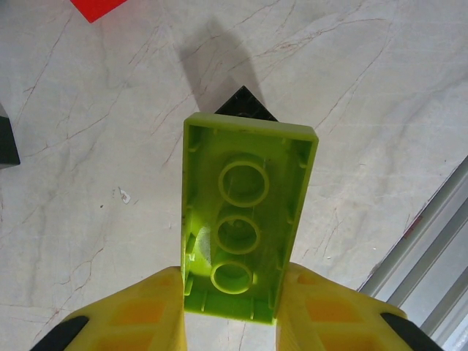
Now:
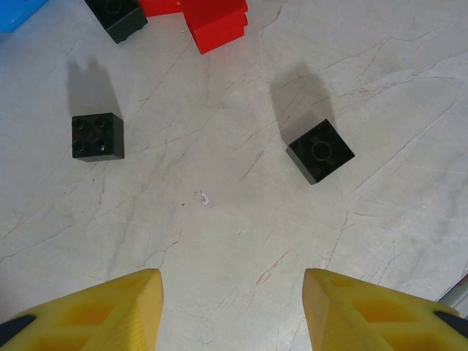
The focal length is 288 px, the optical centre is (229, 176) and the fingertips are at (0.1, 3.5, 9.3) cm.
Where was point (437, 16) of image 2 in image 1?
out of view
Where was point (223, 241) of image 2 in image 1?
[154, 239]
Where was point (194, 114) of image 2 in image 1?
[95, 99]
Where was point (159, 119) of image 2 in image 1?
[53, 111]
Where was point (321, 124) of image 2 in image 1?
[238, 93]
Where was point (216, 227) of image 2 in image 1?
[143, 225]
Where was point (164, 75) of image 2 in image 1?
[48, 55]
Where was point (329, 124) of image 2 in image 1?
[248, 91]
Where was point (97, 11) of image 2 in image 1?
out of view
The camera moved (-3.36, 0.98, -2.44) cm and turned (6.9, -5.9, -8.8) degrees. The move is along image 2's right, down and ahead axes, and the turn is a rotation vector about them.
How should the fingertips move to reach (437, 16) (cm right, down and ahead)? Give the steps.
Match in image 1: out of view, so can't triangulate
Depth: about 22.1 cm
Right of the camera: about 16.1 cm
Down from the camera: about -12.4 cm
From the fingertips = (right, down, depth) - fingertips = (16.1, -12.4, 22.1) - (0.1, 3.5, 9.3) = (16.0, -15.9, 12.8) cm
Would the fingertips close on that exact spot? no
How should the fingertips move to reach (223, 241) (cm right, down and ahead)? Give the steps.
Match in image 1: (154, 239)
Lens distortion: small
Corrected for the turn = (154, 239) rotated by (-6.9, 5.9, 8.8) degrees = (172, 264)
Parallax in x = 172 - 223 = -51 px
Pixels from centre = 172 - 229 = -57 px
Depth = (focal length * move right - pixels from centre * move ahead) / parallax = (288 * (-3.36) - (-57) * (-2.44)) / (-51) = (-967.68 - 139.08) / (-51) = -1106.76 / (-51) = 21.7 cm
Right of the camera = (x - centre x) * depth / focal length = (223 - 229) * 21.7 / 288 = -0.5 cm
Down from the camera = (y - centre y) * depth / focal length = (241 - 176) * 21.7 / 288 = 4.9 cm
From the fingertips = (right, down, depth) - fingertips = (-0.5, 4.9, 21.7) - (0.1, 3.5, 9.3) = (-0.6, 1.4, 12.4) cm
Would the fingertips close on that exact spot? no
